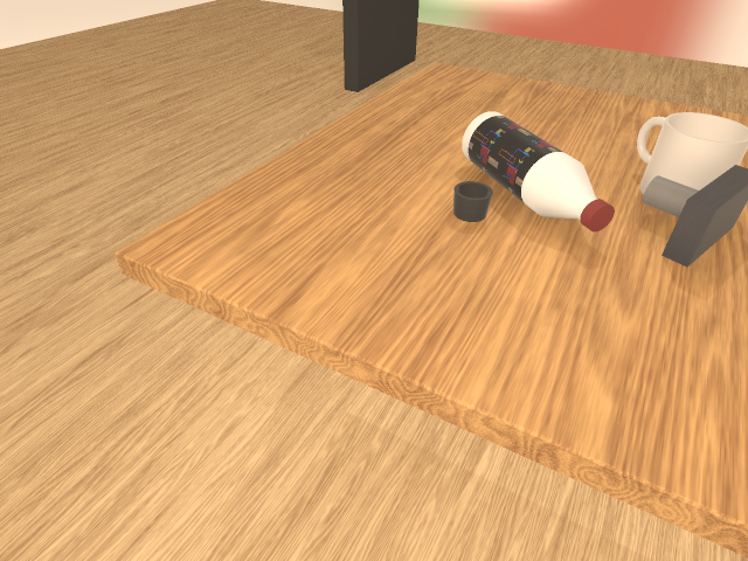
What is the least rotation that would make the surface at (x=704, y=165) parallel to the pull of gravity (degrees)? 0 deg
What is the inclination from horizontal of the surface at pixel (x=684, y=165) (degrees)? 90 deg
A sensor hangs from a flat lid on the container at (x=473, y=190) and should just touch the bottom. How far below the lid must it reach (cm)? 2.7 centimetres
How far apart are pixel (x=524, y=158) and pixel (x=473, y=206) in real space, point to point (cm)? 7.8 centimetres
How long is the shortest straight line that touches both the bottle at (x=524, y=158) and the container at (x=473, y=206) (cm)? 2.8 centimetres
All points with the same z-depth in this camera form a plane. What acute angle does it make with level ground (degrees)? 51 deg
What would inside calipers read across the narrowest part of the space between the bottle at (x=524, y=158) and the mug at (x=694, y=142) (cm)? 10.0 centimetres
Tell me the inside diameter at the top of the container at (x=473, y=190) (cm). 3.4 centimetres
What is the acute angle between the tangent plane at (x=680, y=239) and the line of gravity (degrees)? 0 deg
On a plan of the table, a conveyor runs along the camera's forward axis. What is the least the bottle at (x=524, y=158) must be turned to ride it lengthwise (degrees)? 23 deg
